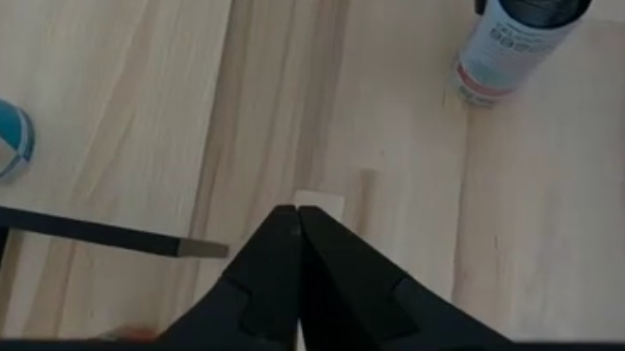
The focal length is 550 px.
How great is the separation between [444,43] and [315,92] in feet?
0.40

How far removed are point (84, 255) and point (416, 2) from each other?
0.37 meters

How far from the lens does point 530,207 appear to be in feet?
1.55

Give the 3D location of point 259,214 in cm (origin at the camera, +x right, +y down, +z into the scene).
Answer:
(-4.7, 3.3, 47.3)

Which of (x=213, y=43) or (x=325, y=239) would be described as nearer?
(x=325, y=239)

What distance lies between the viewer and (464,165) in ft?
1.57

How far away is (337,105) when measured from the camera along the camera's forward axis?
0.49 meters

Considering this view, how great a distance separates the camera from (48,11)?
1.145 feet

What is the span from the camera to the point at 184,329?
0.06 metres

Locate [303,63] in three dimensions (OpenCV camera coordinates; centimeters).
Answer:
(-0.9, -10.2, 49.5)

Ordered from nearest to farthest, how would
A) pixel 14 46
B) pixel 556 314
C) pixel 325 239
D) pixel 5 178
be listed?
pixel 325 239 < pixel 5 178 < pixel 14 46 < pixel 556 314

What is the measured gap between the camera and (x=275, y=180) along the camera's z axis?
47.7 centimetres

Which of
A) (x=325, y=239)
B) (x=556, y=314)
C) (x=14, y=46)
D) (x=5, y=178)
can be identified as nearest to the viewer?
(x=325, y=239)

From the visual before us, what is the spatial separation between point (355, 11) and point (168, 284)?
29.5cm

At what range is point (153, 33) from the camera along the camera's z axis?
13.60 inches

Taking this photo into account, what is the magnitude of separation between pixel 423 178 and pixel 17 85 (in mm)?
323

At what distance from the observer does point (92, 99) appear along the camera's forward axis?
1.110 feet

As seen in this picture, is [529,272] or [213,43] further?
[529,272]

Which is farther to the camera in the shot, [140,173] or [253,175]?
[253,175]

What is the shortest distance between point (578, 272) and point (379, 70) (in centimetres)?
22.8

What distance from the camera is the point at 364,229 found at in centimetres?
47.0

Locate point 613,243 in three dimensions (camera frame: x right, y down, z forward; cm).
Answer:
(23.7, 5.3, 46.7)

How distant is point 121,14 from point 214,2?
63mm
